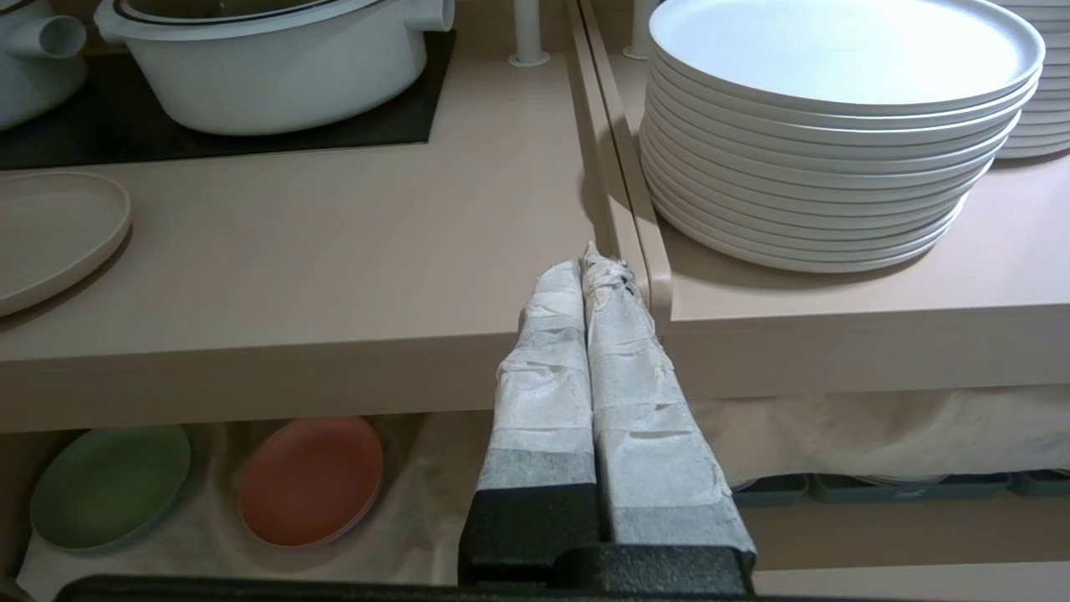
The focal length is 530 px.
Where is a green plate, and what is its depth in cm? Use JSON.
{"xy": [109, 485], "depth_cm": 73.6}
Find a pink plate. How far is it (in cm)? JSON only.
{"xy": [310, 479], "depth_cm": 73.4}
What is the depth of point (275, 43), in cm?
49.4
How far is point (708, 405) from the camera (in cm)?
59.3
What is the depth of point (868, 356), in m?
0.38
